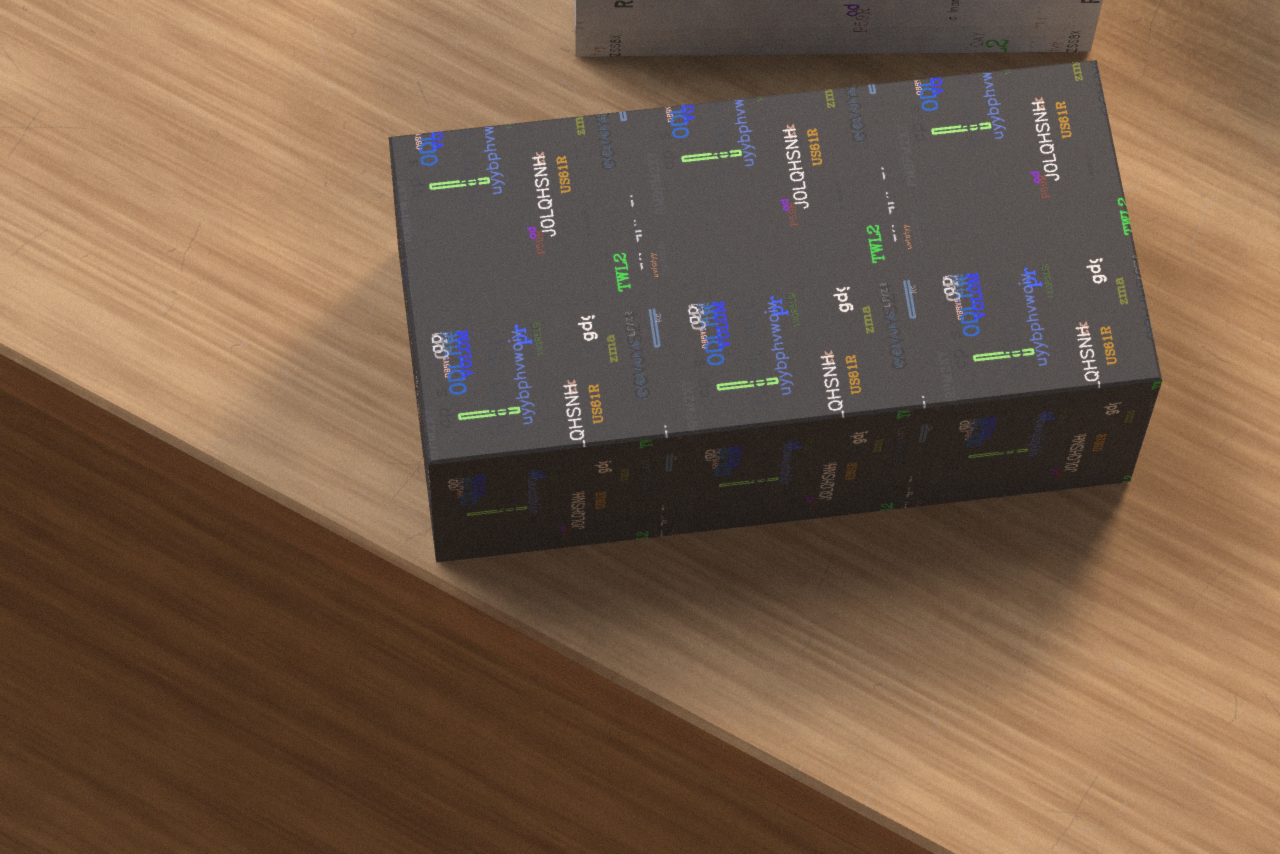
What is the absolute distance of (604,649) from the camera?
103.1cm

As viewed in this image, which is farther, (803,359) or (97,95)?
(97,95)

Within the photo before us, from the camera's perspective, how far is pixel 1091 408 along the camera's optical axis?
3.294 ft

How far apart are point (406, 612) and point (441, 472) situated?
74.3cm

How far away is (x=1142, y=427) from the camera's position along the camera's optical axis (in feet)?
3.345

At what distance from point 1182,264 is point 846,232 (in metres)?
0.117

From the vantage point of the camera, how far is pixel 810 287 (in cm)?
100.3

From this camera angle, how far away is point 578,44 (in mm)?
1095

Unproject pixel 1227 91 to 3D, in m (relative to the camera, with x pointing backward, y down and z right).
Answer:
(-1.101, -0.092, 0.161)

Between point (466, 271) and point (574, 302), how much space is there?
0.093 feet

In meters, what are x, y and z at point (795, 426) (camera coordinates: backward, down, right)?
(-0.990, 0.000, 0.038)

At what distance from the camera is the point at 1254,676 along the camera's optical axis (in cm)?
103.1

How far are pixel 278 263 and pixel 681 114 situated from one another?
0.409 feet

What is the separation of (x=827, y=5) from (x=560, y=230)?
0.388 ft

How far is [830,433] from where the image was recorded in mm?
997

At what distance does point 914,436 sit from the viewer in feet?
3.299

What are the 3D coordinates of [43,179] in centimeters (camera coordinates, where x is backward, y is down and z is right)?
(-108.4, -6.7, -16.1)

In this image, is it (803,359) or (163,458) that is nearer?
(803,359)

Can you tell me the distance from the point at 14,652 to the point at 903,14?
74.5cm

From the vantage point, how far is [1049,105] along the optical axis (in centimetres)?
102.5
